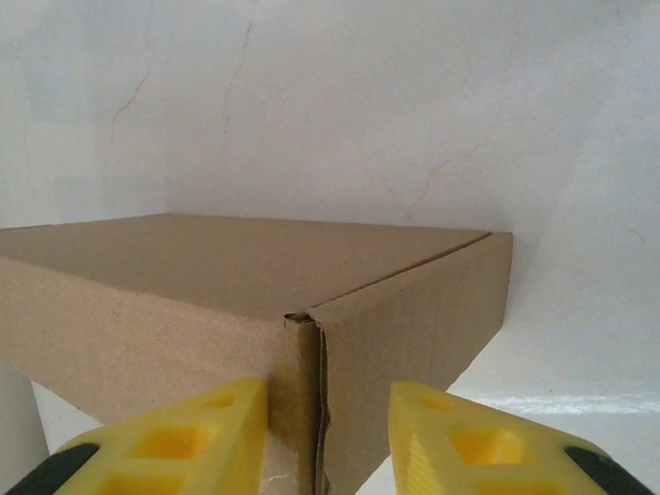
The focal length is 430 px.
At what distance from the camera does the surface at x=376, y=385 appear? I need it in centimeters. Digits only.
11.0
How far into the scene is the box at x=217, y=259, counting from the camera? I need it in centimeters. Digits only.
16.1
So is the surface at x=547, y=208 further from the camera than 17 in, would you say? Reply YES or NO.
NO
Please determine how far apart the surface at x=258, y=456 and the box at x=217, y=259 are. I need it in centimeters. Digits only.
8.9
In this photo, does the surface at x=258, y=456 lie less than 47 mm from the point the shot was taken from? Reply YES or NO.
NO
